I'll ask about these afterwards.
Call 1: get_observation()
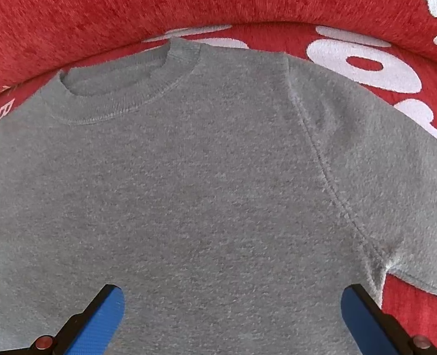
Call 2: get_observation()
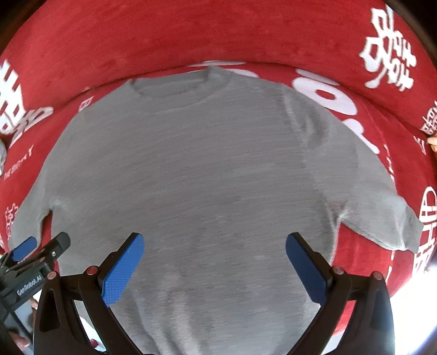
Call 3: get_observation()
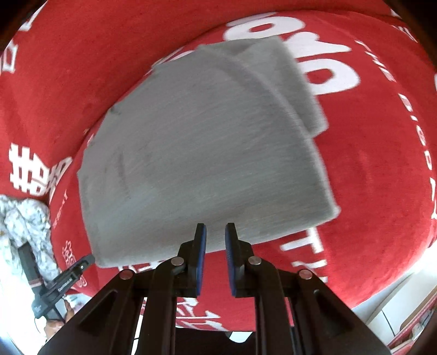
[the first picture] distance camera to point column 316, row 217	0.171 m
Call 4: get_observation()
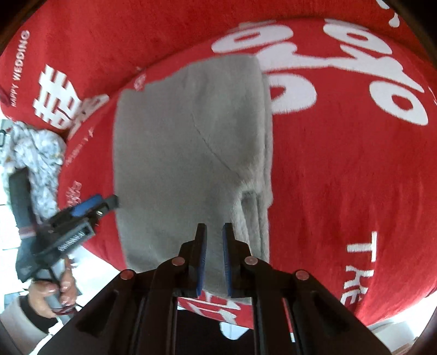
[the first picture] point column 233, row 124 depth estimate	0.207 m
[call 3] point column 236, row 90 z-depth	0.172 m
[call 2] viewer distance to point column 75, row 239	0.175 m
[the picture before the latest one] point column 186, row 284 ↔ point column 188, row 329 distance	0.319 m
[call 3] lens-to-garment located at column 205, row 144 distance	0.180 m
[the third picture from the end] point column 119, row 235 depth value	0.179 m
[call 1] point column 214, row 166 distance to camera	0.197 m
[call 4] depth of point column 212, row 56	0.220 m
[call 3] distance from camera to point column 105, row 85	0.229 m
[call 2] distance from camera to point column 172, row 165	0.198 m
